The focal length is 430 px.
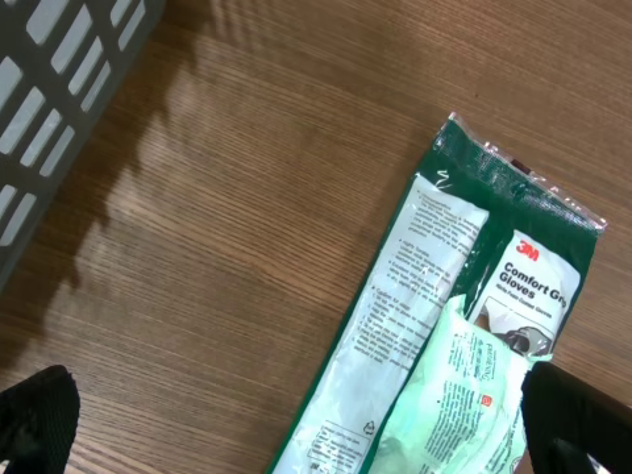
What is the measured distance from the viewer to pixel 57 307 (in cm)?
23.7

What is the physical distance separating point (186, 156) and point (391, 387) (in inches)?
7.27

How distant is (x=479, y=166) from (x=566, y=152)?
0.076 metres

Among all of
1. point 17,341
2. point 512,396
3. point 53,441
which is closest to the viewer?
point 53,441

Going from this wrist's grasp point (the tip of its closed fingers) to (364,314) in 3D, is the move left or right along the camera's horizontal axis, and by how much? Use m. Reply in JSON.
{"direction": "right", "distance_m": 0.032}

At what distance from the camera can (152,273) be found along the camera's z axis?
0.248 metres

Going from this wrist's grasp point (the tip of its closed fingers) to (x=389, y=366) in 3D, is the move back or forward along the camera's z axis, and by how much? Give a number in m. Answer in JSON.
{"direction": "forward", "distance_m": 0.156}

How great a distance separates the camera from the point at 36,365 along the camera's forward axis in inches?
9.14

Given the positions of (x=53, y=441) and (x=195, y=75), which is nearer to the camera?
(x=53, y=441)

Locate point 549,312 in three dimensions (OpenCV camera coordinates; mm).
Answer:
(149, 48, 275)

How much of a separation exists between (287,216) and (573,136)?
21.2cm

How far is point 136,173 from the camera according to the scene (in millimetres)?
252

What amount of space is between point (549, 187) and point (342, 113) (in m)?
0.149

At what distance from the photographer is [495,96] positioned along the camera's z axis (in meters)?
0.299

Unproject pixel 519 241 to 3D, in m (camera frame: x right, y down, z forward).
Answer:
(0.129, 0.003, 0.276)

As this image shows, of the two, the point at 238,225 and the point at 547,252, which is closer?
the point at 238,225

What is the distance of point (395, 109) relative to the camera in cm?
28.5

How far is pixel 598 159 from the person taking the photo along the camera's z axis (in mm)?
308

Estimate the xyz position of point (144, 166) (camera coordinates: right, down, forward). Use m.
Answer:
(-0.103, -0.042, 0.253)

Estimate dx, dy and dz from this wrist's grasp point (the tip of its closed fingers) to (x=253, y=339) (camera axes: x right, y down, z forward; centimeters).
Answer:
(-3.3, 2.7, 15.9)

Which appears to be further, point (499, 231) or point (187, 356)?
point (499, 231)

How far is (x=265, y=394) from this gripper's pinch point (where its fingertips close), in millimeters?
170

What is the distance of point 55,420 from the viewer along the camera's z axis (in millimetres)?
84

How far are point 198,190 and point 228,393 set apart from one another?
0.400 ft

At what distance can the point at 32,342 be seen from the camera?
233 mm

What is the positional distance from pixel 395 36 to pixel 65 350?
0.937 ft

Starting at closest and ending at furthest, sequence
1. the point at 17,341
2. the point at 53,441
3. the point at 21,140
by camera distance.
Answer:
the point at 53,441 → the point at 21,140 → the point at 17,341
